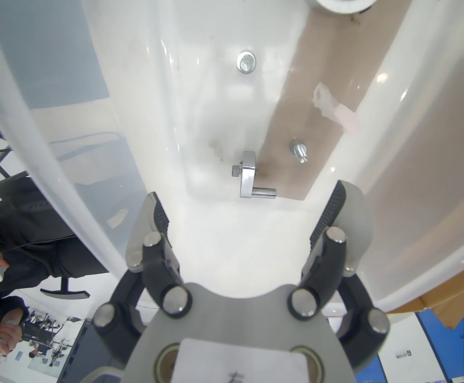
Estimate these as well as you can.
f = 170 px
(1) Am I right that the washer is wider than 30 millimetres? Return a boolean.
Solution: false
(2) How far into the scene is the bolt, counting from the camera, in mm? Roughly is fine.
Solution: 143 millimetres
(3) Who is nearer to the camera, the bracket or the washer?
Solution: the washer
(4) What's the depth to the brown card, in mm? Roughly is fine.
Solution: 116 millimetres
